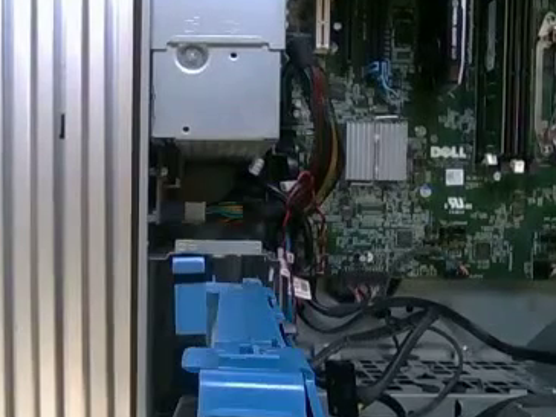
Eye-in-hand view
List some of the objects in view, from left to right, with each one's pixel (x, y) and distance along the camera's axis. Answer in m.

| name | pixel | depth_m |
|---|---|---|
| black cable | [344, 309] | 0.435 |
| black cable | [404, 323] | 0.452 |

